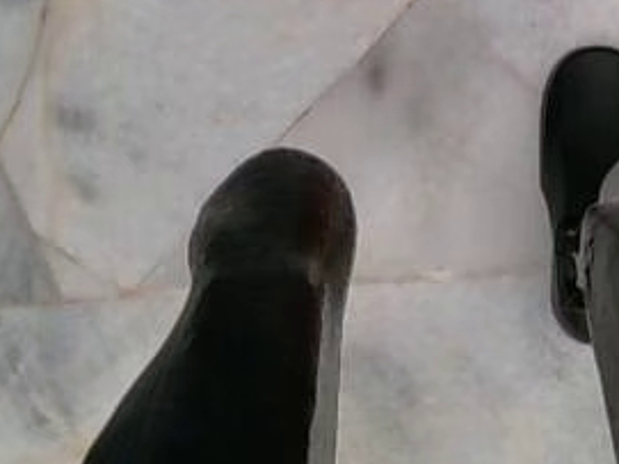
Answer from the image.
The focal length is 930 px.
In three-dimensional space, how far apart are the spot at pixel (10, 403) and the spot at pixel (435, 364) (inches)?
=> 12.7
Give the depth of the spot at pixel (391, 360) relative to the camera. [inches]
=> 25.7
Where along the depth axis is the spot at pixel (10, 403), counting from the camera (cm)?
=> 73.2
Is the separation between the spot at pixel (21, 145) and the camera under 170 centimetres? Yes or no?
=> yes
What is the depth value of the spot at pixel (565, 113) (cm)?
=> 57.2
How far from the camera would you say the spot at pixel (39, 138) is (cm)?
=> 67.9
